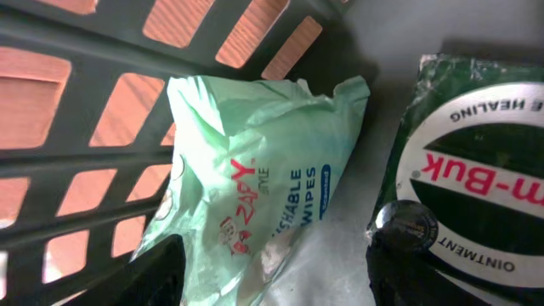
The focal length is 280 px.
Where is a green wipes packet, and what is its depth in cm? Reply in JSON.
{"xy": [254, 187], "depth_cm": 8.0}
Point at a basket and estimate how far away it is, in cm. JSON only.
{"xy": [76, 153], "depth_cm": 7.5}
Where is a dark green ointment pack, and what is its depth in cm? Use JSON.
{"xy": [476, 187], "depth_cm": 7.8}
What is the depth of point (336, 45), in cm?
10.7
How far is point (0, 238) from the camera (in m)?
0.080
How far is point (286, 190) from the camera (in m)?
0.083
